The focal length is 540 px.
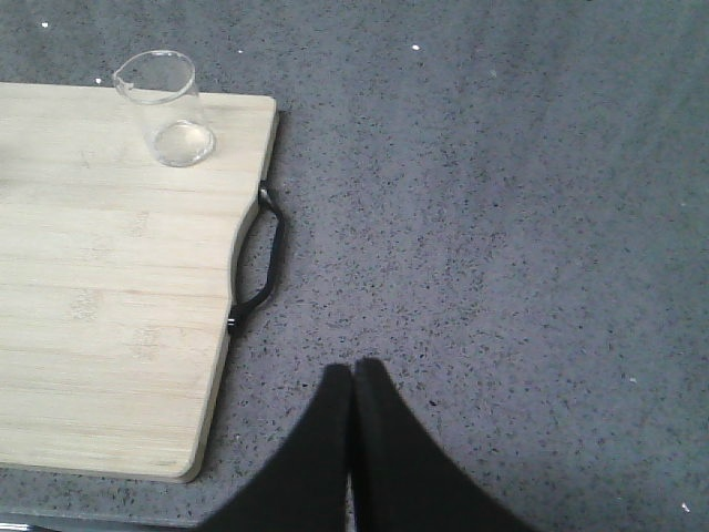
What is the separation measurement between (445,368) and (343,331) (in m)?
0.06

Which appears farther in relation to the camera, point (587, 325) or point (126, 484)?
point (587, 325)

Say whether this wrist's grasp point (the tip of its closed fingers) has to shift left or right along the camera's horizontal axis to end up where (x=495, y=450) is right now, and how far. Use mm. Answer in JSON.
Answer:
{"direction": "right", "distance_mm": 72}

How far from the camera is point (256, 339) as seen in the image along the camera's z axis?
0.32 m

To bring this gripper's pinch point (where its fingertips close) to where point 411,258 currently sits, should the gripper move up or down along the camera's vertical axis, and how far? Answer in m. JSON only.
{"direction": "up", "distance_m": 0.029}

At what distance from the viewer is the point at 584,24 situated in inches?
19.63

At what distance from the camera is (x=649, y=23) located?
0.50m

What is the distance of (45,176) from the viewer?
14.67 inches

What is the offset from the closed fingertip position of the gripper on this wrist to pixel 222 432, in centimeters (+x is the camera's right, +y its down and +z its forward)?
(-7.4, 6.4, 17.5)

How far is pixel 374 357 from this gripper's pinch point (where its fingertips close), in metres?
0.20

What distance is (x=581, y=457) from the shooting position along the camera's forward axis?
11.34 inches

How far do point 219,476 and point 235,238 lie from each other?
0.457 ft

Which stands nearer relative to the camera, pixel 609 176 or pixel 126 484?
pixel 126 484

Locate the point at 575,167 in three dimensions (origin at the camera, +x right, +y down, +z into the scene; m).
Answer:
(0.160, -0.064, 0.401)

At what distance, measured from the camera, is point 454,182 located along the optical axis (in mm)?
394

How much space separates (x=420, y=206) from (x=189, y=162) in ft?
0.54

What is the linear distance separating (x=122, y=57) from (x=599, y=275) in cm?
42.1

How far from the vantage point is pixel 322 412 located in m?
0.09

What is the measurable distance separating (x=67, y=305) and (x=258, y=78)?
24.2 cm

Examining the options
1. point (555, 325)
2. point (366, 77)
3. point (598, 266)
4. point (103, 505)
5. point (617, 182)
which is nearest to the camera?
point (103, 505)

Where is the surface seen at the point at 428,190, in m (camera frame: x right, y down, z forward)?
(0.050, -0.046, 0.390)

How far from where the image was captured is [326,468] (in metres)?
0.08

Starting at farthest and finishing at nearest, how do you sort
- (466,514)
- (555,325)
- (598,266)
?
1. (598,266)
2. (555,325)
3. (466,514)

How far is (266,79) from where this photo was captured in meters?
0.46

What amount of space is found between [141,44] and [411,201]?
0.946 feet

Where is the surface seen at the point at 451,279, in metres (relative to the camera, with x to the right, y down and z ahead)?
(0.060, 0.016, 0.348)

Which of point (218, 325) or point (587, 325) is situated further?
point (587, 325)
